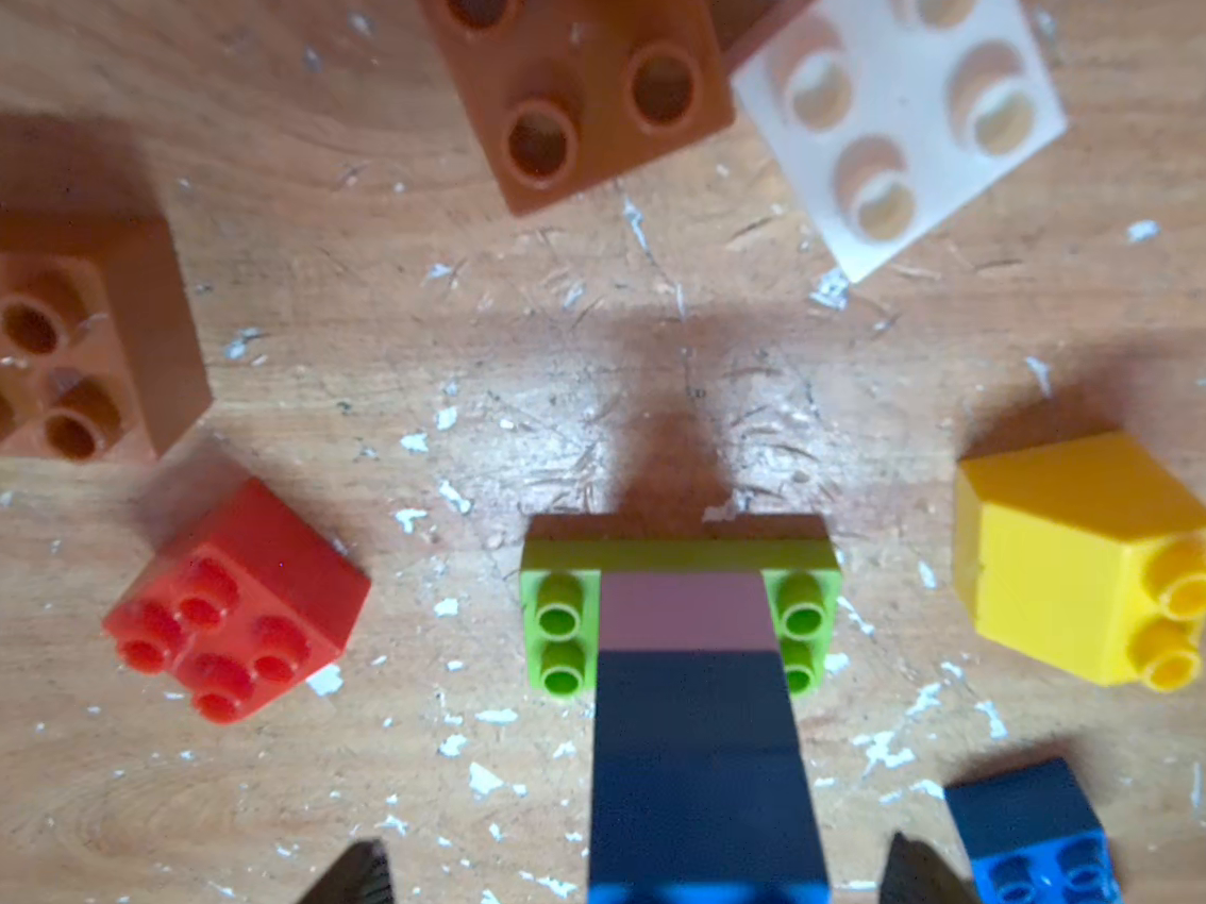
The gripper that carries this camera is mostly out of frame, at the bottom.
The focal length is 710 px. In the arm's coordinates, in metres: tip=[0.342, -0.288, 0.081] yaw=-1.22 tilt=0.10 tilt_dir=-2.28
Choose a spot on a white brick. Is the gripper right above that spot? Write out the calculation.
White brick: pixel (901, 71)
Where the gripper would land: (629, 873)
Error right in the image ≈ 0.036 m
Error up in the image ≈ 0.086 m
Image right, in the arm's axes = (cos(yaw), sin(yaw)) = (cos(-1.22), sin(-1.22)) = (0.344, -0.939)
Image up, in the arm's axes = (-sin(yaw), cos(yaw)) = (0.939, 0.344)
Move = error right × image right + error up × image up = 0.036 × (0.344, -0.939) + 0.086 × (0.939, 0.344) = (0.093, -0.004) m
Target = tip + move = (0.342, -0.288) + (0.093, -0.004) = (0.435, -0.292) m
Distance to move = √(0.093² + (-0.004)²) = 0.093 m
Lined up (within 0.02 m)? 0.093 ≥ 0.02, so no
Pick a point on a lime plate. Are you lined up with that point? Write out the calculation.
Lime plate: pixel (558, 618)
Where the gripper would land: (629, 873)
Error right in the image ≈ -0.011 m
Error up in the image ≈ -0.004 m
Image right, in the arm's axes = (cos(yaw), sin(yaw)) = (cos(-1.22), sin(-1.22)) = (0.344, -0.939)
Image up, in the arm's axes = (-sin(yaw), cos(yaw)) = (0.939, 0.344)
Move = error right × image right + error up × image up = -0.011 × (0.344, -0.939) + (-0.004) × (0.939, 0.344) = (-0.008, 0.009) m
Target = tip + move = (0.342, -0.288) + (-0.008, 0.009) = (0.334, -0.279) m
Distance to move = √((-0.008)² + 0.009²) = 0.012 m
Lined up (within 0.02 m)? 0.012 < 0.02, so yes
